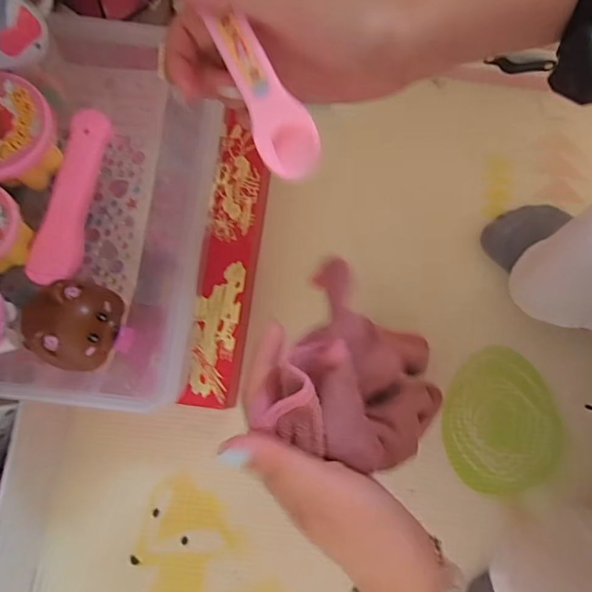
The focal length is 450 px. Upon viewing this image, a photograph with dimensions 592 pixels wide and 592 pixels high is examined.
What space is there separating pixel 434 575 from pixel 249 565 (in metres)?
0.253

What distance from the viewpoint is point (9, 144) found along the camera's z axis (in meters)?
0.271

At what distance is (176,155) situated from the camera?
15.04 inches

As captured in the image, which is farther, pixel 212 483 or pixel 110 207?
pixel 212 483

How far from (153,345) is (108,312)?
0.093 metres

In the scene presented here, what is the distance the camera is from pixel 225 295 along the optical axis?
376 millimetres

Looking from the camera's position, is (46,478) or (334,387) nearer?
(334,387)

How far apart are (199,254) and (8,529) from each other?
0.906ft

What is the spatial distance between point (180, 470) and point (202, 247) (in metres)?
0.204

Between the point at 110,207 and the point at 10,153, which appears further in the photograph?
the point at 110,207

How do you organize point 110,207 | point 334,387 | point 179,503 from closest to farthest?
point 334,387, point 110,207, point 179,503

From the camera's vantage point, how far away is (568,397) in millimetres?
435

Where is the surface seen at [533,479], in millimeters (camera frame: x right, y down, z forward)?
(221, 171, 418)

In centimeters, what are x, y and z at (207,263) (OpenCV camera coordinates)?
(-7.4, -2.7, 38.2)

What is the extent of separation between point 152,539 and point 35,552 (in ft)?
0.318

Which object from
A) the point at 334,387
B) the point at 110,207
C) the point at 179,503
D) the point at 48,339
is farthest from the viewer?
the point at 179,503

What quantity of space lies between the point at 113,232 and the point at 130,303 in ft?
0.196

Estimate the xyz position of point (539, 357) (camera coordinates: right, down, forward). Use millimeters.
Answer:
(244, 62, 450)

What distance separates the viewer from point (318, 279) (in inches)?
12.50

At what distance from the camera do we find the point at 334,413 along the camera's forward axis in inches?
8.58

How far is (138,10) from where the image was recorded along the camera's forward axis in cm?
43.5

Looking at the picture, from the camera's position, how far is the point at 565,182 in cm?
46.9

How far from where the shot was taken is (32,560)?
1.260ft
